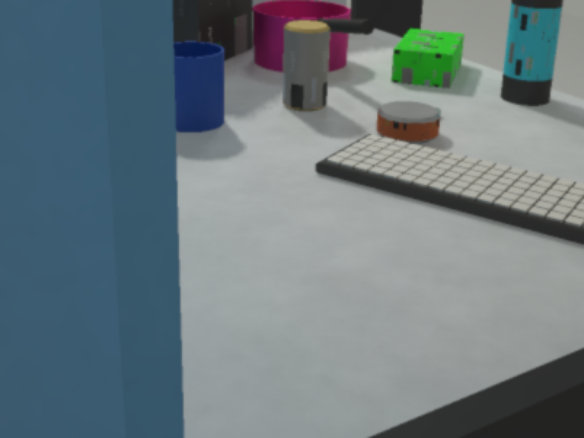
camera range to the box near [427, 58]: 131 cm
Euclidean distance the box near [427, 58] to the keyboard near [535, 202]: 49 cm
sensor-to-can near [306, 66] distance: 116 cm
camera depth of the mug near [198, 86]: 108 cm
the keyboard near [535, 202] depth estimate: 88 cm
distance camera to pixel [296, 34]: 115 cm
measured depth of pixel [286, 140]: 109 cm
